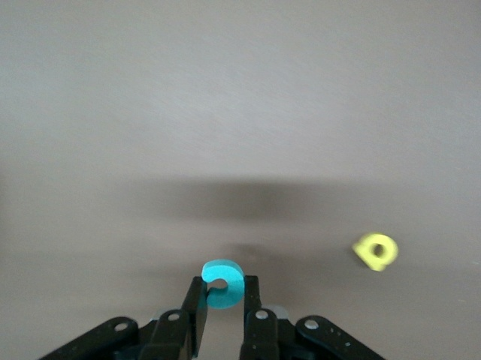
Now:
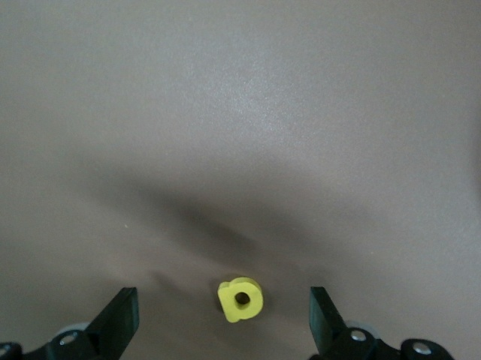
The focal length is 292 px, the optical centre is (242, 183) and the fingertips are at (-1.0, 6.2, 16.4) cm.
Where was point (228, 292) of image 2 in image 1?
[365, 246]
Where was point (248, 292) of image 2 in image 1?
[381, 242]
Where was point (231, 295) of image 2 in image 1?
[368, 247]
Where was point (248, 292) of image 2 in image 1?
[381, 243]
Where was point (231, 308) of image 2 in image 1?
[371, 258]
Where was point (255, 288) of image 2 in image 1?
[387, 239]
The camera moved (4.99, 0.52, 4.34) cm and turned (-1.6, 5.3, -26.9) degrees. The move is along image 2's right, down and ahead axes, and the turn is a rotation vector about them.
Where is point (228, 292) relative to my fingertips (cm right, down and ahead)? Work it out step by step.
Match in image 1: (365, 246)
Lens distortion: small
With the camera's turn undone = (365, 246) rotated by (1.6, -5.3, 26.9) degrees = (297, 277)
Shift in x = 297 − 228 = 69 px
Pixels from centre = 297 − 242 = 55 px
Depth = (focal length × move right − pixels from centre × move ahead) / shift = (292 × 4.99 − 55 × 4.34) / 69 = (1457.08 − 238.7) / 69 = 1218.38 / 69 = 17.7 cm
Right of the camera = (x − centre x) × depth / focal length = (228 − 242) × 17.7 / 292 = -0.8 cm
Down from the camera = (y − centre y) × depth / focal length = (292 − 183) × 17.7 / 292 = 6.6 cm
From the fingertips = (right, down, depth) − fingertips = (-0.8, 6.6, 17.7) − (-1.0, 6.2, 16.4) = (0.2, 0.4, 1.3) cm
Would the fingertips close on that exact spot? maybe
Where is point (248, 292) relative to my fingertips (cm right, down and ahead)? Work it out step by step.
Match in image 1: (381, 242)
Lens distortion: small
With the camera's turn undone = (381, 242) rotated by (1.6, -5.3, 26.9) degrees = (312, 280)
Shift in x = 312 − 248 = 64 px
Pixels from centre = 312 − 242 = 70 px
Depth = (focal length × move right − pixels from centre × move ahead) / shift = (292 × 4.99 − 70 × 4.34) / 64 = (1457.08 − 303.8) / 64 = 1153.28 / 64 = 18.0 cm
Right of the camera = (x − centre x) × depth / focal length = (248 − 242) × 18.0 / 292 = 0.4 cm
Down from the camera = (y − centre y) × depth / focal length = (292 − 183) × 18.0 / 292 = 6.7 cm
From the fingertips = (right, down, depth) − fingertips = (0.4, 6.7, 18.0) − (-1.0, 6.2, 16.4) = (1.4, 0.5, 1.6) cm
Would the fingertips close on that exact spot? no
